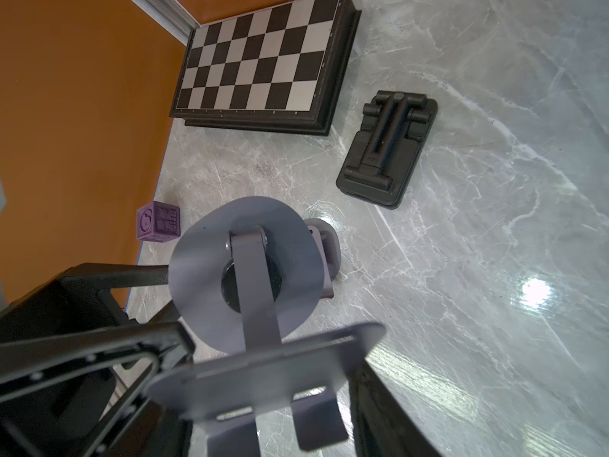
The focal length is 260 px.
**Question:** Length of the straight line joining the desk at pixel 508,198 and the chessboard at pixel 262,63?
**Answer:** 33.1 cm

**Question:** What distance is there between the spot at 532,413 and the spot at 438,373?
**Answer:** 6.5 cm

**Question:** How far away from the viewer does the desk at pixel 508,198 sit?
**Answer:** 25.9 cm

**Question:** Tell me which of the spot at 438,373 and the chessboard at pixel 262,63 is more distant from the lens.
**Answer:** the chessboard at pixel 262,63

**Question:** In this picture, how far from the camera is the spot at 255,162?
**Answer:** 39.6 cm

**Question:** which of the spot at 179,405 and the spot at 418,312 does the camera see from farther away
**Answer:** the spot at 418,312

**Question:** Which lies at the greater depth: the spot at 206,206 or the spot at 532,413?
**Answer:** the spot at 206,206

